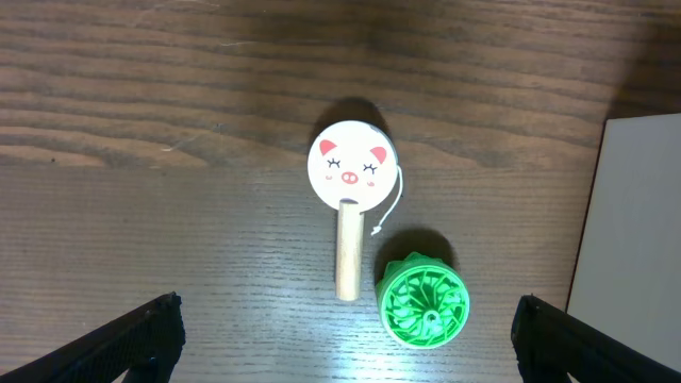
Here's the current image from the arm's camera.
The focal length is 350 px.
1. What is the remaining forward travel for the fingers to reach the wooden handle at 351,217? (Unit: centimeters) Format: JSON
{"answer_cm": 9.5}
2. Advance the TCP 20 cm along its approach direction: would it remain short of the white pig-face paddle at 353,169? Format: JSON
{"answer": false}
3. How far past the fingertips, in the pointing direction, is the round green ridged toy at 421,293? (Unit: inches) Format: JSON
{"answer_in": 3.0}
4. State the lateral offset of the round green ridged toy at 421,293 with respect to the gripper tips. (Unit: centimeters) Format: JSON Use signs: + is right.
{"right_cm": 4.4}
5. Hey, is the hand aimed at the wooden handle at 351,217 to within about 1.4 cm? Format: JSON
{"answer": false}
